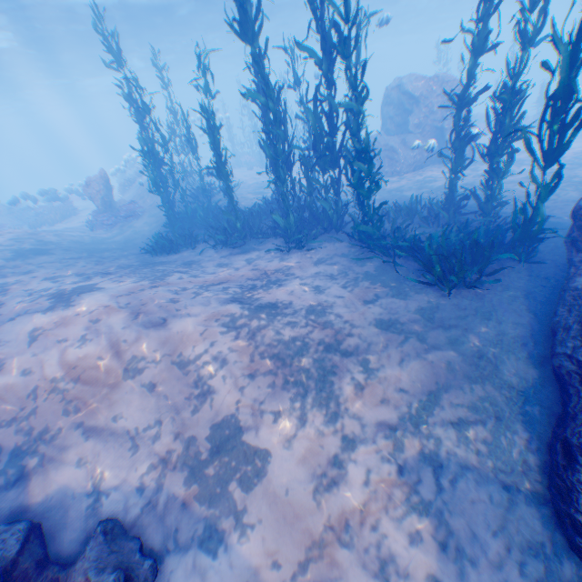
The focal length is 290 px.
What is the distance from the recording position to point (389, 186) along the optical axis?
47.0ft

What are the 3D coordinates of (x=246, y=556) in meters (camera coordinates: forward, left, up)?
(3.57, 0.54, -3.26)

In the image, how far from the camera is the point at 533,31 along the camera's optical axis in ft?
19.8

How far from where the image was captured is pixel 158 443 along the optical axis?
14.7 ft

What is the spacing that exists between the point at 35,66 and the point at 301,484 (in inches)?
1827

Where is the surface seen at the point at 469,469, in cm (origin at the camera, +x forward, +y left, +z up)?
(391, -240, -240)

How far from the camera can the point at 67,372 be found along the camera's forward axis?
5.03m

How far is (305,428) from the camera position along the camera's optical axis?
4.41 meters

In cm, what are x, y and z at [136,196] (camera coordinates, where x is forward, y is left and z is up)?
(1809, 958, 585)

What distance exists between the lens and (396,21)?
40.0 m

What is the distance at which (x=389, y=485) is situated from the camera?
152 inches

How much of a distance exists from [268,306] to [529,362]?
4755 mm

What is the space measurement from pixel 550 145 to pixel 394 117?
47.4 ft

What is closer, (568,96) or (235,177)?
(568,96)

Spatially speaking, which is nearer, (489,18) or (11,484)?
(11,484)

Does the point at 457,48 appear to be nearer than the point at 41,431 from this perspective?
No

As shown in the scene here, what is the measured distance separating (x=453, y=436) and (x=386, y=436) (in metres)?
0.94

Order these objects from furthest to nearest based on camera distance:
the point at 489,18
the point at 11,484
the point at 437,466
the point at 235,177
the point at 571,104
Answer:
the point at 235,177 → the point at 489,18 → the point at 571,104 → the point at 11,484 → the point at 437,466

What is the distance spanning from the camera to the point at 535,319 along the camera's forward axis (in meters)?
5.32

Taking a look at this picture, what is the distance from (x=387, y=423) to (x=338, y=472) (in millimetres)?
1007

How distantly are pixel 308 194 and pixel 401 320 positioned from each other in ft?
18.0

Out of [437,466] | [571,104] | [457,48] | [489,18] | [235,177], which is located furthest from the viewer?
[457,48]

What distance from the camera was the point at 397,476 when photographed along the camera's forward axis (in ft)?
12.9
